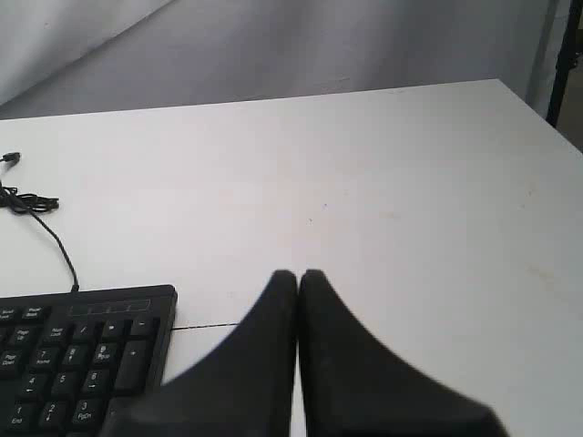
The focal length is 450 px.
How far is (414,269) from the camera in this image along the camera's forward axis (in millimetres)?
367

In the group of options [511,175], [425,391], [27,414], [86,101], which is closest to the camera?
[425,391]

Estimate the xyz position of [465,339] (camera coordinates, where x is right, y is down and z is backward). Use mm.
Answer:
(119, 96, -310)

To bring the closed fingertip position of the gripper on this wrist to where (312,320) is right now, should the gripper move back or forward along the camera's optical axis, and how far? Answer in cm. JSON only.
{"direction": "back", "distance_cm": 3.2}

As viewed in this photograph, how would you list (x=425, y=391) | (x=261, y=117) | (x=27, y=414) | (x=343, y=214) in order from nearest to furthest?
(x=425, y=391), (x=27, y=414), (x=343, y=214), (x=261, y=117)

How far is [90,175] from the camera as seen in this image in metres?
0.515

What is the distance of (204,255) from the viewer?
15.53 inches

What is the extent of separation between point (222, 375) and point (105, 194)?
0.456m

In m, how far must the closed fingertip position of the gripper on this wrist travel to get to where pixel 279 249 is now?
0.275

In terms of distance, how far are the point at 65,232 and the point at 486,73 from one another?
807 mm

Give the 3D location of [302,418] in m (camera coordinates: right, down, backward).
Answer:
(0.007, 0.130, -0.268)

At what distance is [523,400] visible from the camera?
27.3cm

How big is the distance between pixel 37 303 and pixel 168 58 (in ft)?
2.094

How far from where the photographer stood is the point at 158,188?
48.5 cm

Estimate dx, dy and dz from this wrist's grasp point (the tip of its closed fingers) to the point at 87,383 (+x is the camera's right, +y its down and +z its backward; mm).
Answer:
(-123, 76, -150)

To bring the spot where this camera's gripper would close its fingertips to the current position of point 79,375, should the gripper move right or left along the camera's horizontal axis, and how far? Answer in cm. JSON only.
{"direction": "left", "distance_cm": 13.0}

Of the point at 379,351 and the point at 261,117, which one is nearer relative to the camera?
the point at 379,351

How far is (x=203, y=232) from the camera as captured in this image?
0.420 meters

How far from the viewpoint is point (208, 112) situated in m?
0.639

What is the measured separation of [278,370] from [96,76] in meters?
0.930

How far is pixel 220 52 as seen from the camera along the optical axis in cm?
86.7

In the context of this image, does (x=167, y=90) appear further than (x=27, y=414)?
Yes

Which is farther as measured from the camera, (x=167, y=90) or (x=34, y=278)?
(x=167, y=90)

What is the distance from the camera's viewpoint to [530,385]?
0.920ft

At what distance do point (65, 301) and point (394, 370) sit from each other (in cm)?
32.5

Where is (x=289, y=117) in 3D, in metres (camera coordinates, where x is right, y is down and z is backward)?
(-0.002, -0.111, -0.611)

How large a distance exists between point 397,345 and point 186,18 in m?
0.724
